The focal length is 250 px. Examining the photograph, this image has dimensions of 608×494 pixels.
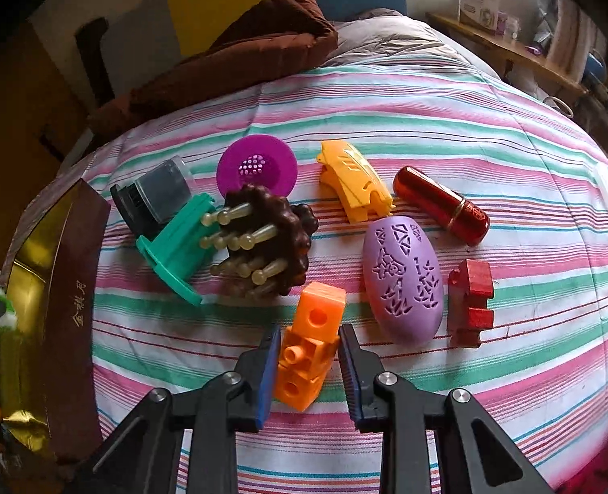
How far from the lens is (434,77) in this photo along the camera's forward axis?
25.4 centimetres

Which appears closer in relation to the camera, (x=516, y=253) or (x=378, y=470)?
(x=378, y=470)

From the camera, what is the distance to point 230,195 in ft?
0.416

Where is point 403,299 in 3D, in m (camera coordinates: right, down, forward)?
(0.048, 0.025, 0.111)

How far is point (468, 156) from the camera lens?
17.8 cm

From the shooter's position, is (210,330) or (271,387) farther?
(210,330)

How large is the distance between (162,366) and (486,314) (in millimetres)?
197

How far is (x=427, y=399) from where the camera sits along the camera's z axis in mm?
66

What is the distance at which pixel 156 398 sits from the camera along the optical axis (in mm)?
59

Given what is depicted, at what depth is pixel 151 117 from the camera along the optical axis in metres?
0.320

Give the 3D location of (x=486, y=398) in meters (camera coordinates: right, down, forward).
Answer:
(0.106, 0.085, 0.094)

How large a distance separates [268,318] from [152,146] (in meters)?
0.285

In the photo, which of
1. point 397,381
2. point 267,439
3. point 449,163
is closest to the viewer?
point 397,381

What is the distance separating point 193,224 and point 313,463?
6.22 inches

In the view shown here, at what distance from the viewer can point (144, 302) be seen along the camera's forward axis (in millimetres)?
160

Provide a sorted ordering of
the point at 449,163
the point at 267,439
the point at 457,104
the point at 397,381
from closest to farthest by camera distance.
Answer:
the point at 397,381, the point at 267,439, the point at 449,163, the point at 457,104

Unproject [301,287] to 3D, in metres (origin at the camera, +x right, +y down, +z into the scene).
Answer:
(-0.002, 0.024, 0.149)

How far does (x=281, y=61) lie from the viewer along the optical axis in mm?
247

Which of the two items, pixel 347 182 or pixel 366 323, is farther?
pixel 347 182

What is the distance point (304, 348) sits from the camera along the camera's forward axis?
0.340ft

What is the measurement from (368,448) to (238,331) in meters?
0.102

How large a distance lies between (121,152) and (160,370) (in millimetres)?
343

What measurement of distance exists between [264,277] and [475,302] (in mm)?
108
